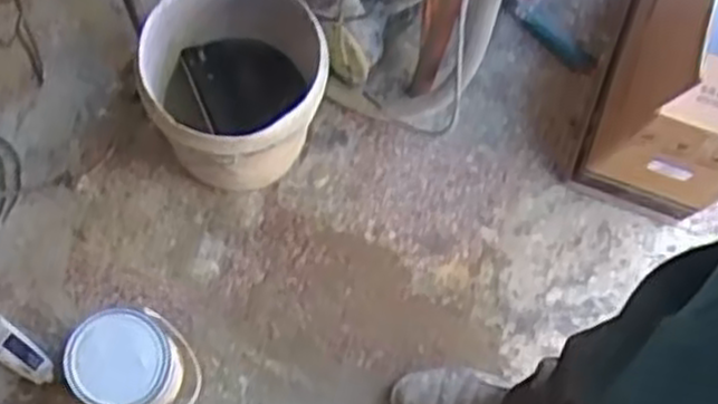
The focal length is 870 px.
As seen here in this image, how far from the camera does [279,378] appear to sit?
132.9 centimetres

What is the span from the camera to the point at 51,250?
4.409 ft

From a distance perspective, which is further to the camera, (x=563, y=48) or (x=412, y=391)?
(x=563, y=48)

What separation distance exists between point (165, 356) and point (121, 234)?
0.275 meters

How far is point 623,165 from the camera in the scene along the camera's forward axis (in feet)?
4.323

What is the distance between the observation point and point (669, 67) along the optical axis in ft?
4.259

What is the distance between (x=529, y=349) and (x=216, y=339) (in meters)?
0.482

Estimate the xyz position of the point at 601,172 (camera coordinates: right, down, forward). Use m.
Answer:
(0.358, -0.041, 1.355)

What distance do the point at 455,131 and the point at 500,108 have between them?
0.110 meters

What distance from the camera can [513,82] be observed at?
1.515 m

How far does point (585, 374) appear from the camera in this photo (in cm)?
100.8

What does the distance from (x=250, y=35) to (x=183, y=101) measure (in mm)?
146

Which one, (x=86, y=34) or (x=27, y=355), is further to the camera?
(x=86, y=34)

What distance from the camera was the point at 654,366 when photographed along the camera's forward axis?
33.1 centimetres

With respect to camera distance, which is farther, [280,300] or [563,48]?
[563,48]

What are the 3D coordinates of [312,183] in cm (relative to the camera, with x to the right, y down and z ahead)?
(-7.8, -2.9, 142.8)

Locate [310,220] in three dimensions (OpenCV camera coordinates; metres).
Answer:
(-0.078, 0.030, 1.406)

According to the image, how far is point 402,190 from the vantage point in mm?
1436

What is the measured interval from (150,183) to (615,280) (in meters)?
0.750

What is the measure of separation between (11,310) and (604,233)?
947mm

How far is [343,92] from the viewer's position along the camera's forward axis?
146.7 cm
